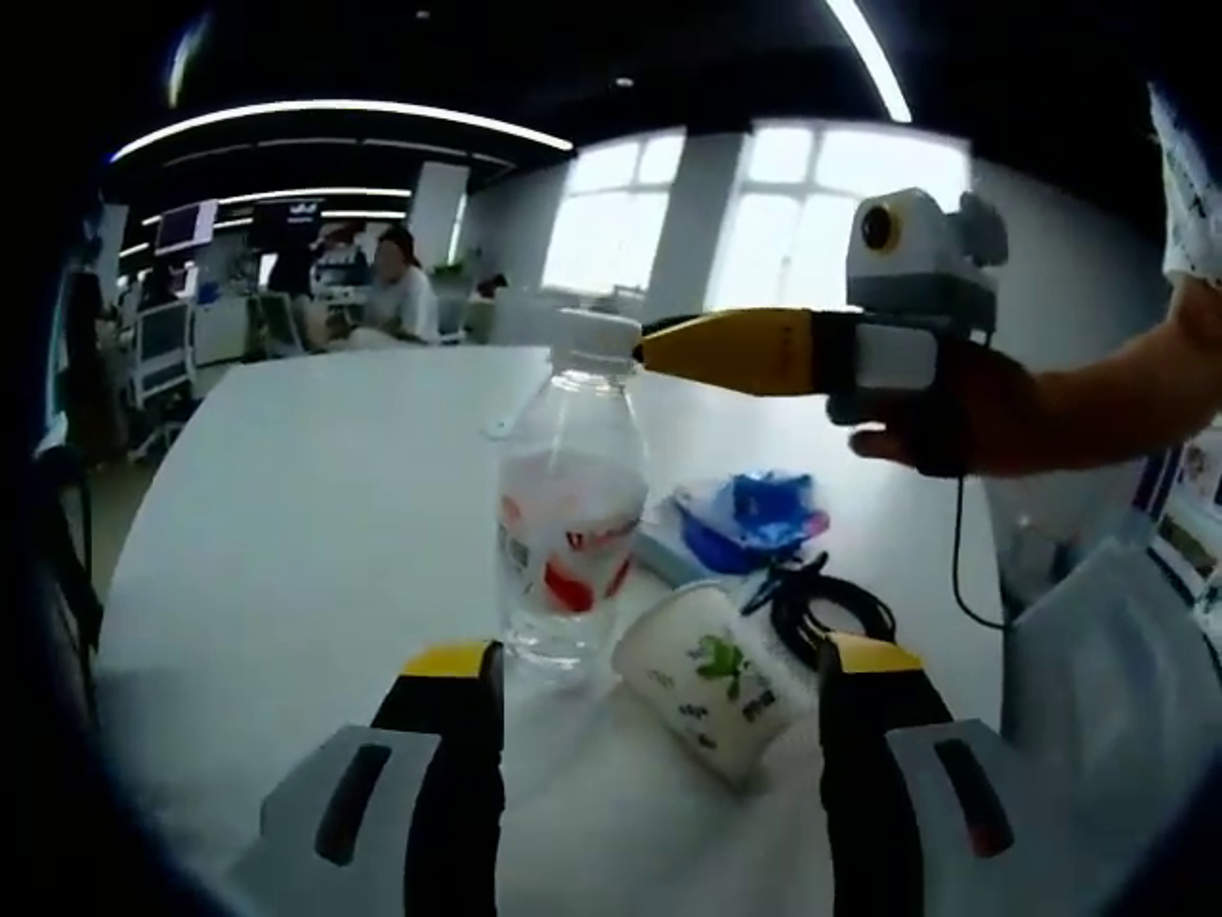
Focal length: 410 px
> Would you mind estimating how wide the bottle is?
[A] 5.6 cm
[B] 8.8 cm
A
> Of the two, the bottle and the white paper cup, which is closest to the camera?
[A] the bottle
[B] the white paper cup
A
